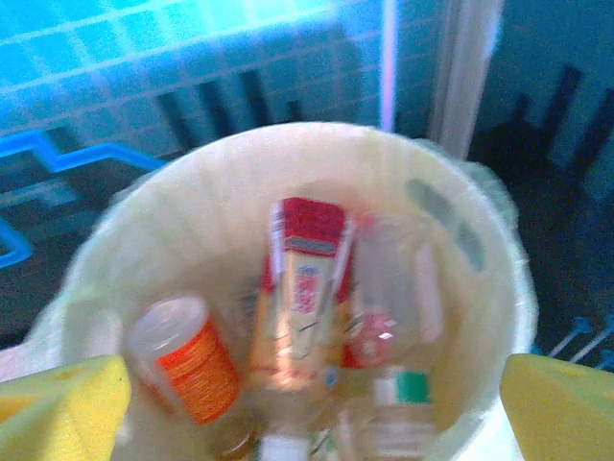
Query: How far away from the viewer does the spot at pixel (572, 101) sit? (in centimetres) Leave out the unit.
Result: 30.7
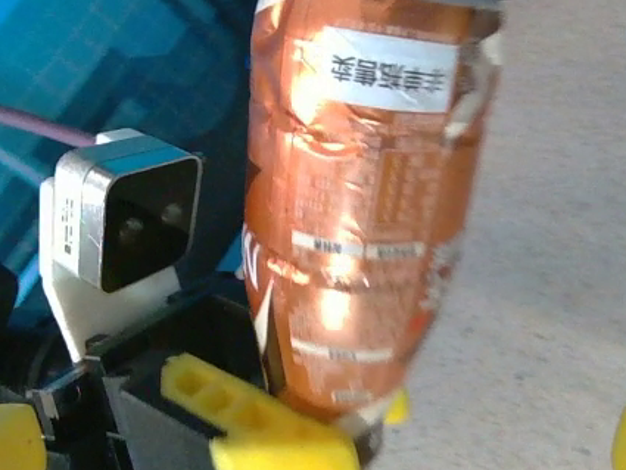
Query: How far away from the viewer does the spot at pixel (486, 383) sit? (in centimetres) Leave out the unit.
Result: 45.0
